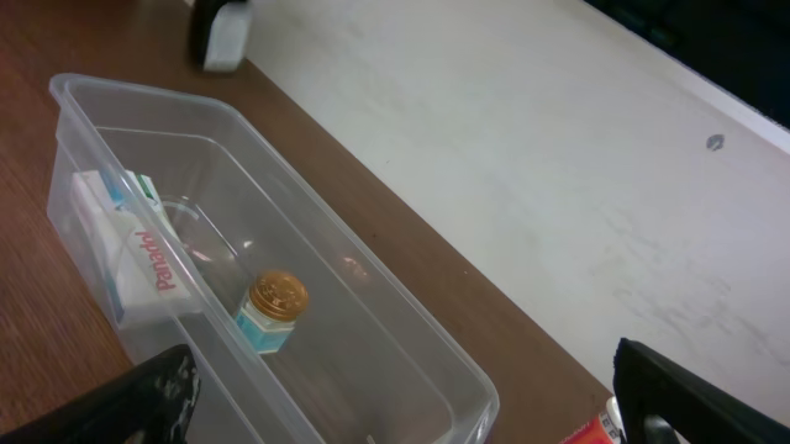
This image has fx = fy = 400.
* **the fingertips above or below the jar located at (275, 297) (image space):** below
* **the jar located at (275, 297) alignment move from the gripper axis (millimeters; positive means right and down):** -80, 90
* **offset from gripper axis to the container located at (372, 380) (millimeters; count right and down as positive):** -15, 161
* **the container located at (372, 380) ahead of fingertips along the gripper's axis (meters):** 0.149
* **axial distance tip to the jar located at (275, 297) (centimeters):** 15.4
